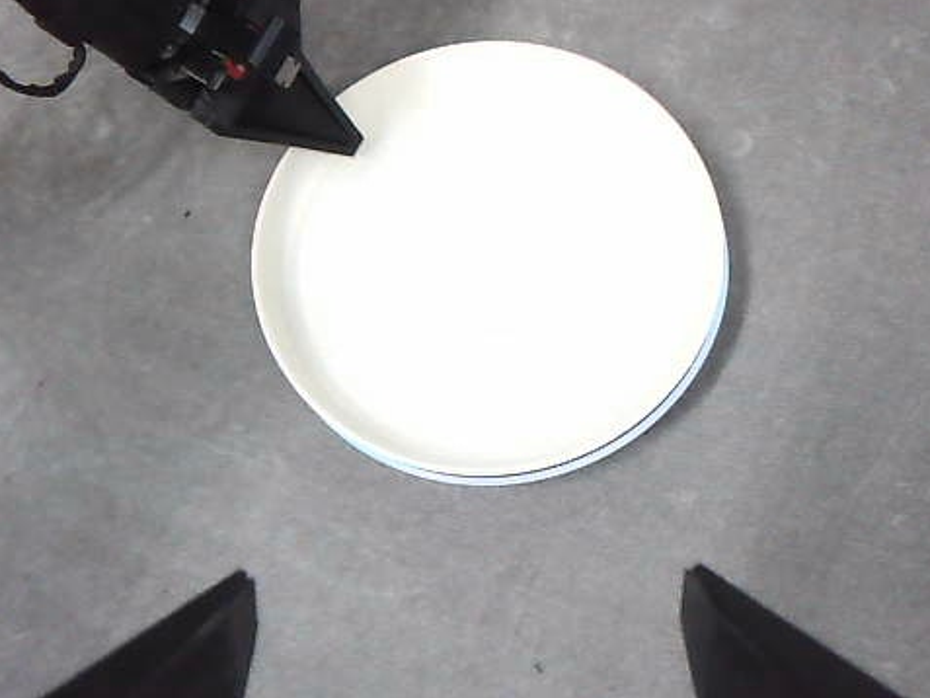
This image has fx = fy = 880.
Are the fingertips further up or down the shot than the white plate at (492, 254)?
down
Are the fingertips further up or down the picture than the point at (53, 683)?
up
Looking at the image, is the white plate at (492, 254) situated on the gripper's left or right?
right
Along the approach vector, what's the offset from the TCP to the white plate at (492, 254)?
12.0 in
